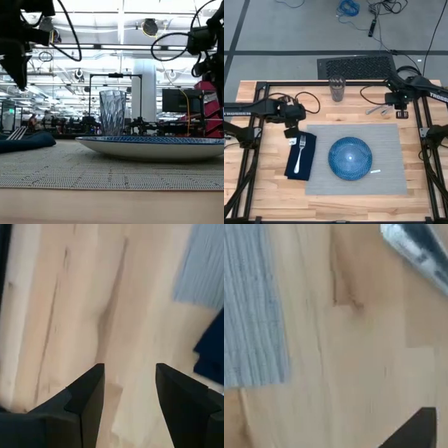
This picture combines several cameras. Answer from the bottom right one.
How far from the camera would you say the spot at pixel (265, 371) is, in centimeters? 21.1 centimeters.
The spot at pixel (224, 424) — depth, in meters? Somewhere near 0.219 meters.
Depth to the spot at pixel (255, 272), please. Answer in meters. 0.198 meters.
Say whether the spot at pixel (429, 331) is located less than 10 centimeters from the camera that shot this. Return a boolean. False
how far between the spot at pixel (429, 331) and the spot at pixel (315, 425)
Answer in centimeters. Somewhere around 8.1 centimeters.
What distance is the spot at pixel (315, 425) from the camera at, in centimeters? 21.9 centimeters or so.
